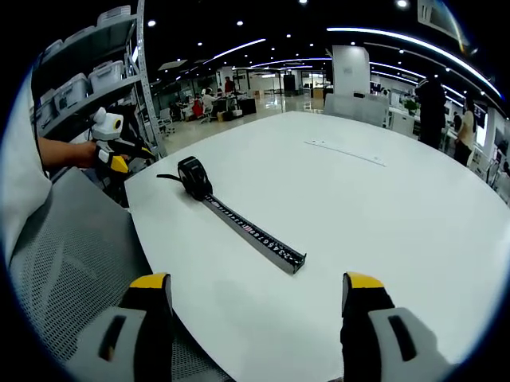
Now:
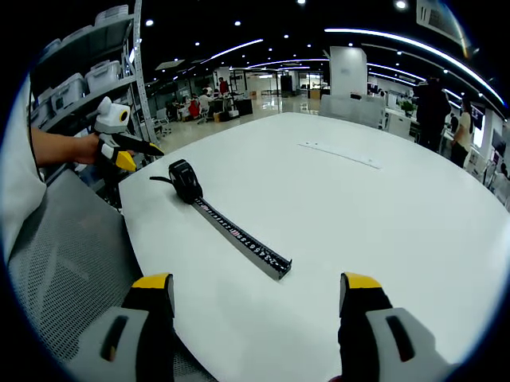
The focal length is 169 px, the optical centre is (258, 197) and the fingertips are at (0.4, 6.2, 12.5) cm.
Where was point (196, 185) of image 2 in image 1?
[206, 182]
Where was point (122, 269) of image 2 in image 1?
[130, 266]
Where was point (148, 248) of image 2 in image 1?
[156, 245]
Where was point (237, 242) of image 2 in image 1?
[250, 237]
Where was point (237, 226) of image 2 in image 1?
[249, 222]
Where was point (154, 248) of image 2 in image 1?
[163, 245]
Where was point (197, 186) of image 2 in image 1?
[207, 183]
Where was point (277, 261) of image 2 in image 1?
[291, 255]
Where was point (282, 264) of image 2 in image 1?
[296, 258]
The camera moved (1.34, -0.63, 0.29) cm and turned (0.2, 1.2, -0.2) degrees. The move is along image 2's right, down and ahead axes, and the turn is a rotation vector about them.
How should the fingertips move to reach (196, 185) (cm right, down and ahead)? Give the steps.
Match in image 1: (206, 182)
Lens distortion: small
Without the rotation = (206, 182) rotated by (-0.2, -1.2, 0.2) degrees = (202, 182)
Shift in x = 202 − 196 = 6 px, too small to triangulate
Depth by eye ≈ 33.9 cm
Right of the camera ≈ -13.0 cm
Down from the camera ≈ -2.5 cm
Offset = (right, down, depth) − fingertips = (-13.0, -2.5, 33.9) − (0.4, 6.2, 12.5) = (-13.4, -8.7, 21.4) cm
Is that point where the fingertips would close? no
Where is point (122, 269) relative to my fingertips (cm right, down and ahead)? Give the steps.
Match in image 1: (130, 266)
Lens distortion: too large to triangulate
Depth by eye ≈ 20.1 cm
Right of the camera ≈ -23.6 cm
Down from the camera ≈ 12.5 cm
Offset = (right, down, depth) − fingertips = (-23.6, 12.5, 20.1) − (0.4, 6.2, 12.5) = (-24.0, 6.3, 7.6) cm
Is that point where the fingertips would close? no
